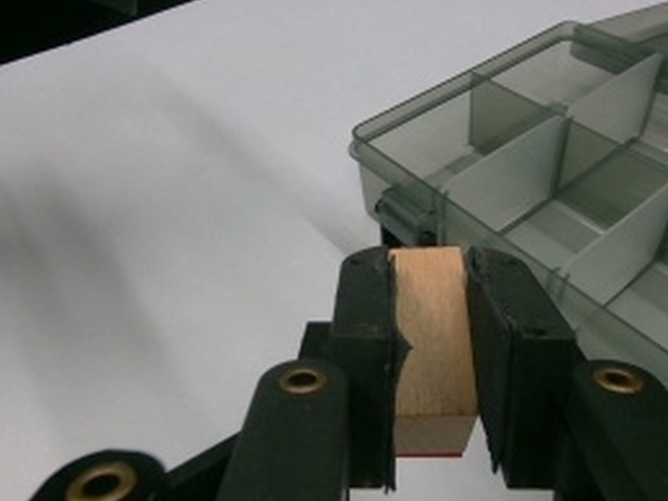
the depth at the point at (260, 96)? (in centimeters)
31.9 cm.
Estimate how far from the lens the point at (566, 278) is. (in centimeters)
14.7 cm.
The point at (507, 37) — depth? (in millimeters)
332 mm.
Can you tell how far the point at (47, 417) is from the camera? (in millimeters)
192 mm.
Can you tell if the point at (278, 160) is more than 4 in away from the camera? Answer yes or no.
Yes.
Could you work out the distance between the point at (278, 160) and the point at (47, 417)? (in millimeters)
146 mm.
